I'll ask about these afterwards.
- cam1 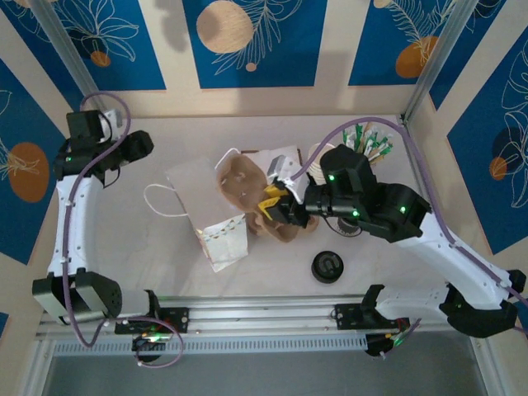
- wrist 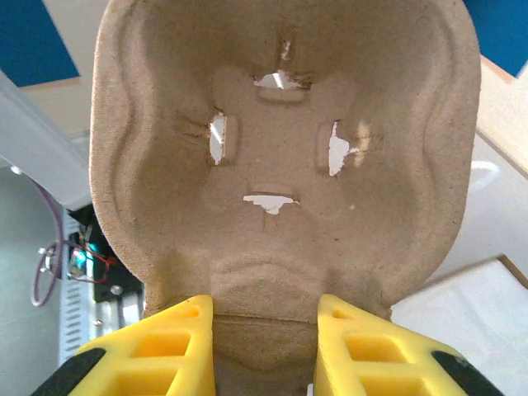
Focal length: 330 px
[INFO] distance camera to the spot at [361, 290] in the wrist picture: 9.5 cm.
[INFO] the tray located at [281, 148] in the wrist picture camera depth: 12.3 cm.
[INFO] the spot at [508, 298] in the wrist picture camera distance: 43.3 cm.
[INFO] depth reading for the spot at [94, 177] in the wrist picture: 8.3 cm.
